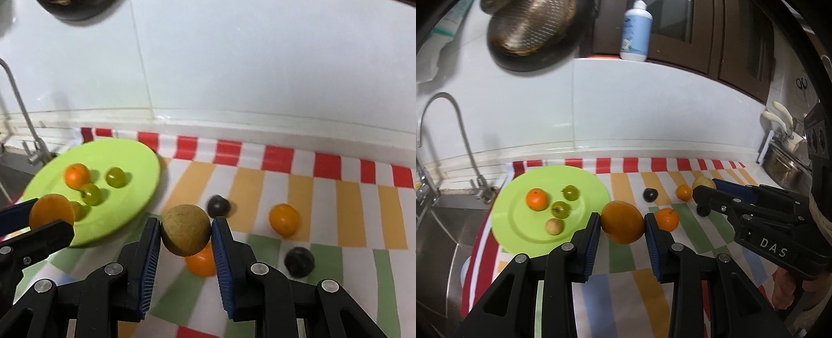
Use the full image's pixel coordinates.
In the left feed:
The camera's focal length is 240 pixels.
What is the depth value of the round yellow-brown fruit at 186,229? (in cm)
The depth is 11.2 cm.
Checking: how far is point 100,92 from my camera right now? (in cm)
Depth: 37.8 cm.
Give me the range from the camera to point 323,248. (in cm)
Approximately 22.2 cm.
Estimate the distance that separates the round yellow-brown fruit at 186,229 and point 100,92. (in cm)
About 36.0 cm.
Along the viewing direction, how far away is point 293,143? (in cm)
Around 32.4 cm.
